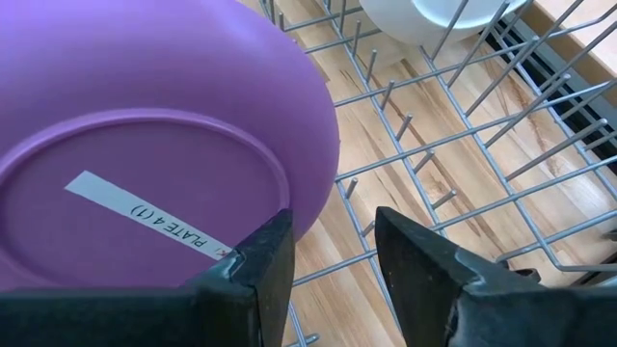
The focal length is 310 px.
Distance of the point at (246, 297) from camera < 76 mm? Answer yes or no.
yes
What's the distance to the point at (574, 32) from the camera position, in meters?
The camera is 0.364 m from the point at (574, 32).
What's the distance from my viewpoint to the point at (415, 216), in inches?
Estimated at 11.4 in.
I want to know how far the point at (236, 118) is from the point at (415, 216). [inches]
Roughly 8.8 in in a straight line.
